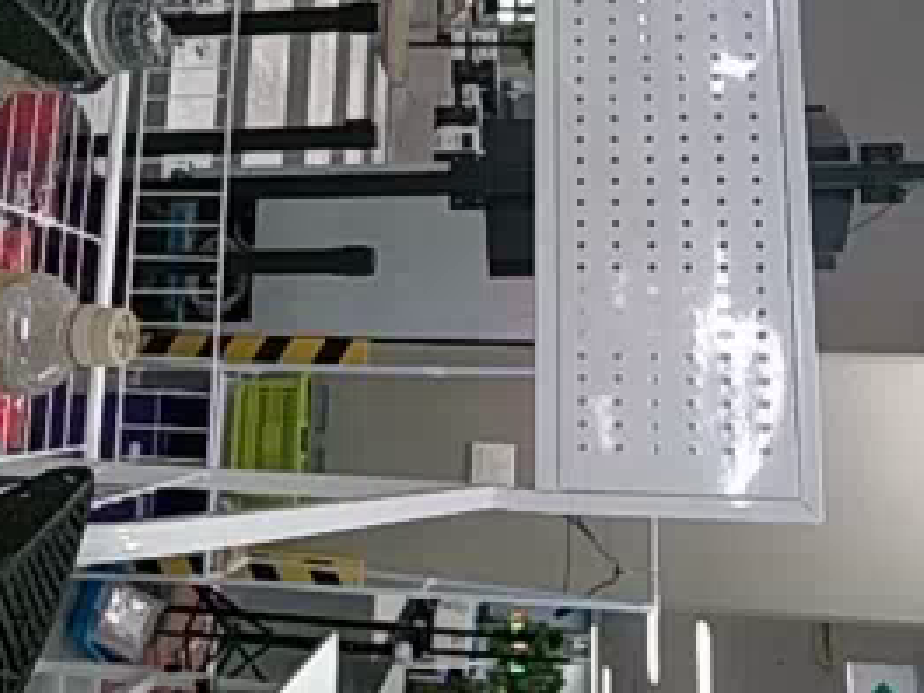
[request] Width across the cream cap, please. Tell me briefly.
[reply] It's about 32 mm across.
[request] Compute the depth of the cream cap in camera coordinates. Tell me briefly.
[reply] Estimated at 374 mm.
